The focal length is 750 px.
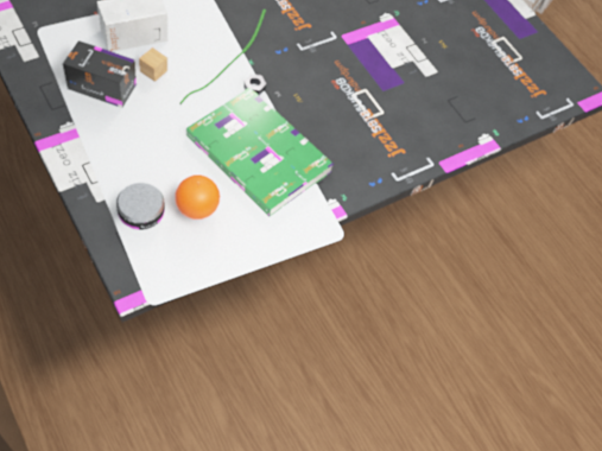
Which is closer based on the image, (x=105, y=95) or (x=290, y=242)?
(x=290, y=242)

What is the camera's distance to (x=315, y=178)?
141.5 cm

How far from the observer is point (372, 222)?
2326mm

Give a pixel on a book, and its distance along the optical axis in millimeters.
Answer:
(259, 151), 1419 millimeters

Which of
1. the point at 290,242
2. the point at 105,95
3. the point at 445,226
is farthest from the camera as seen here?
the point at 445,226

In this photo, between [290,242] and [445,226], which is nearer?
[290,242]

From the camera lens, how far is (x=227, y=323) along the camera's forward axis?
6.839 ft

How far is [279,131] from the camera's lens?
1451mm

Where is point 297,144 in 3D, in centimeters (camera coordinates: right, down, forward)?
(-0.7, -15.6, 144.0)

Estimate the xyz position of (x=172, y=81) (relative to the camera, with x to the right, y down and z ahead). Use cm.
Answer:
(-25.9, -29.1, 151.2)

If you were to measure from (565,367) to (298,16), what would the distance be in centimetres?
125.9

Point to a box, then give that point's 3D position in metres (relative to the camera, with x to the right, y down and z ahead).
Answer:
(100, 74), at (-0.377, -0.284, 1.402)

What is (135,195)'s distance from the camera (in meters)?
1.320

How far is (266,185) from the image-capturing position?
1381 mm

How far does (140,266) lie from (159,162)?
0.225 metres

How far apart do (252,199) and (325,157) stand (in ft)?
0.548

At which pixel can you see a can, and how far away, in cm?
(140,205), 131.0 cm

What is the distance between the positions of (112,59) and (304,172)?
1.397 feet

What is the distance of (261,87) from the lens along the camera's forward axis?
150.8 cm

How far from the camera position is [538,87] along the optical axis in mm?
1638
